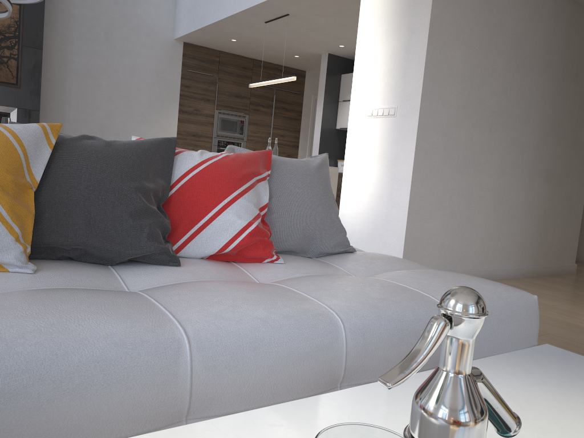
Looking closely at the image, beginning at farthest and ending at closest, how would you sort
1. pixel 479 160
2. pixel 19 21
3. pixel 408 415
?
1. pixel 19 21
2. pixel 479 160
3. pixel 408 415

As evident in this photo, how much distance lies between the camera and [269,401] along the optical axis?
113 cm

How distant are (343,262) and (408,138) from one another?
1.94m

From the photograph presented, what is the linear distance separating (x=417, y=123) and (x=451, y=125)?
365mm

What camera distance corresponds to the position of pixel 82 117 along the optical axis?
6780mm

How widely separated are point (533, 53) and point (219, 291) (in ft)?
13.2

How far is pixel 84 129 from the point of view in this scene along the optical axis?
6.81 m

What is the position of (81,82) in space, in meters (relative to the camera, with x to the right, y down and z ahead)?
(-2.80, -1.81, 6.71)

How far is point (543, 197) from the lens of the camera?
4.63 metres

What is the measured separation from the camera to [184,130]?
25.0 feet

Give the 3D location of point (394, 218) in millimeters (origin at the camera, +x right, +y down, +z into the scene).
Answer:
(757, -6, 3721)

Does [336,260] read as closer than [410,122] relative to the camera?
Yes

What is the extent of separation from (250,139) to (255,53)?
4.43 ft

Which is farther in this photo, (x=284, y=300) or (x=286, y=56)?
(x=286, y=56)

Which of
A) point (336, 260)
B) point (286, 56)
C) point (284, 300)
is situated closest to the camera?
point (284, 300)

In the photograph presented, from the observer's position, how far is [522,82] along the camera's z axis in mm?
4207

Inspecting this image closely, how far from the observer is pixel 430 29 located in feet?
11.5

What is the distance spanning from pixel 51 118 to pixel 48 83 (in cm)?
44

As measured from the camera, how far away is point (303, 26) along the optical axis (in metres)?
6.08

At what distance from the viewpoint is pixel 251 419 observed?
2.06 feet

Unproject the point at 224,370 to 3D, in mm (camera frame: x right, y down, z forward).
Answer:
(-141, 318, 1057)

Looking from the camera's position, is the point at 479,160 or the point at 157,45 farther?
the point at 157,45

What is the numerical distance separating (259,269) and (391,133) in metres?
2.39
